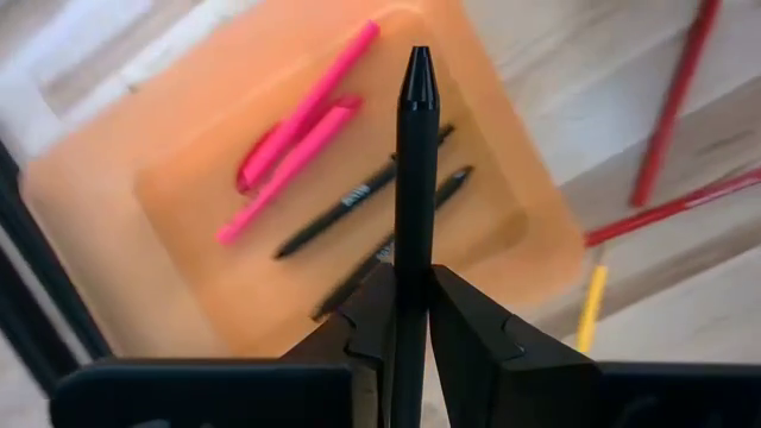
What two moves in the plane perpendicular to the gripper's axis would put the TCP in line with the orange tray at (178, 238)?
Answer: Aligning the claw with the orange tray at (178, 238) in the gripper frame takes 15.3 centimeters left and 5.0 centimeters down.
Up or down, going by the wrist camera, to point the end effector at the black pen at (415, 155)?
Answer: To aim directly at the black pen, the end effector must shift, in its own camera frame, up.
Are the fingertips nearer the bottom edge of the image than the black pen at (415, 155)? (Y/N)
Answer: Y.
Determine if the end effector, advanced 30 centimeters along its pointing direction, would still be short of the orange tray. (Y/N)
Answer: N
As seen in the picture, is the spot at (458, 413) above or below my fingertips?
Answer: The spot at (458, 413) appears below the fingertips in the picture.
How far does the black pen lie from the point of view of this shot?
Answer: The black pen has a depth from the camera of 9.1 centimeters.
